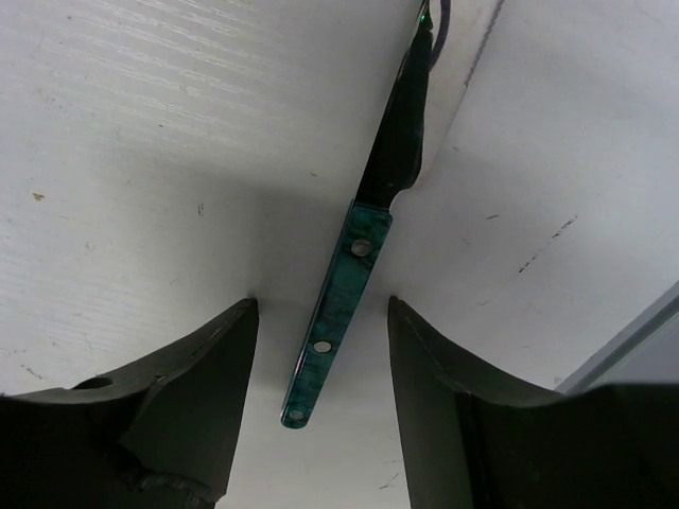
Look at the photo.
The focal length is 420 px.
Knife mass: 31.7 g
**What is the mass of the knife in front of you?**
The knife has a mass of 31.7 g.

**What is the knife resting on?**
The knife is lying on a scuffed white surface.

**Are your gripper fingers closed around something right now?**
No, the gripper fingers are open and not holding anything.

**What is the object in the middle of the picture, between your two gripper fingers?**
A knife with a teal handle

